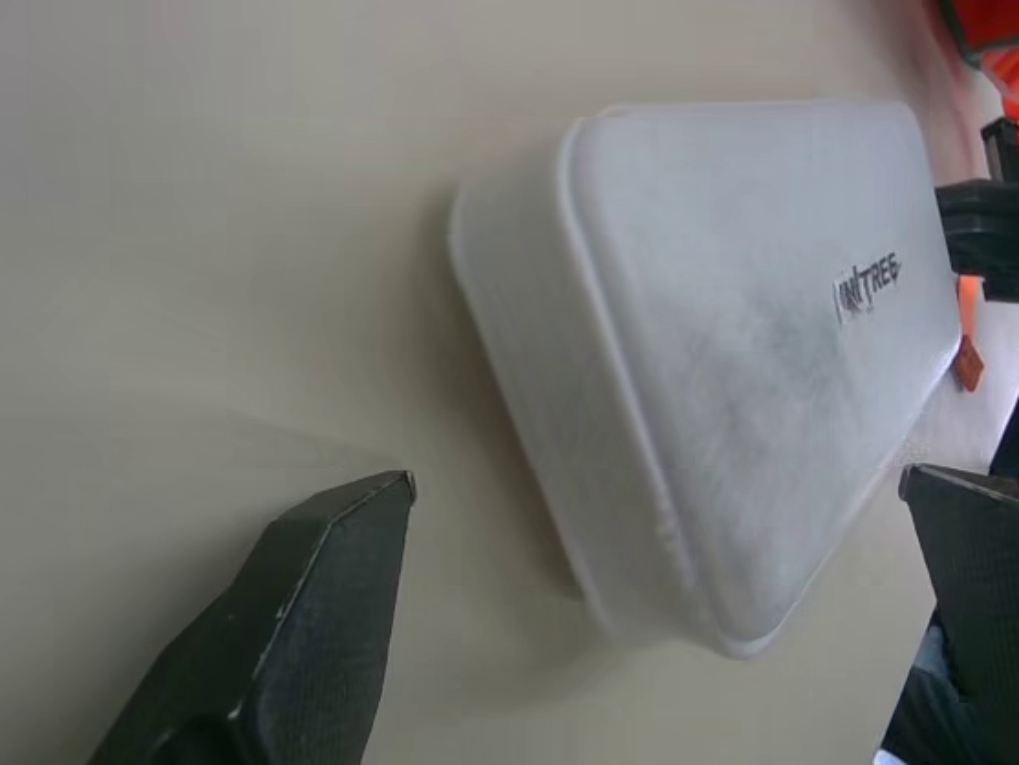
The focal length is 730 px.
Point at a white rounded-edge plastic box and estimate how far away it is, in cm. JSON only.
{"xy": [710, 297], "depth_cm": 10.2}
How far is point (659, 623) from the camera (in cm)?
10.3
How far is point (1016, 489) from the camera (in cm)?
8.2
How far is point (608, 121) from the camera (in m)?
0.092
